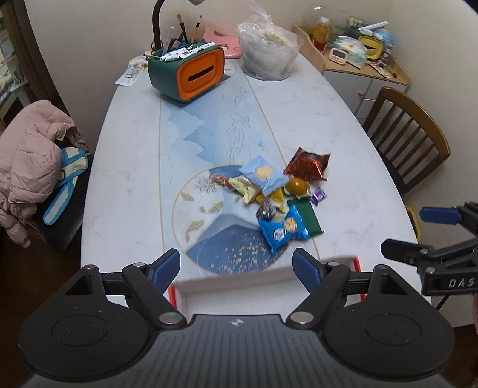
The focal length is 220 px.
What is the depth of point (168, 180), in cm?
48.1
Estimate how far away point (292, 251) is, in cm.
41.8
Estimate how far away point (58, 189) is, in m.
0.766
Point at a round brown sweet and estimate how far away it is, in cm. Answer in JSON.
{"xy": [295, 186], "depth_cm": 45.9}
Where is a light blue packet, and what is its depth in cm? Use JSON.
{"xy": [263, 176], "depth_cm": 41.9}
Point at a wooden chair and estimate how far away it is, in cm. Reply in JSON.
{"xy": [409, 134], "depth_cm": 82.6}
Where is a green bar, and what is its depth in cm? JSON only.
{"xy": [307, 218], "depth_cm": 44.2}
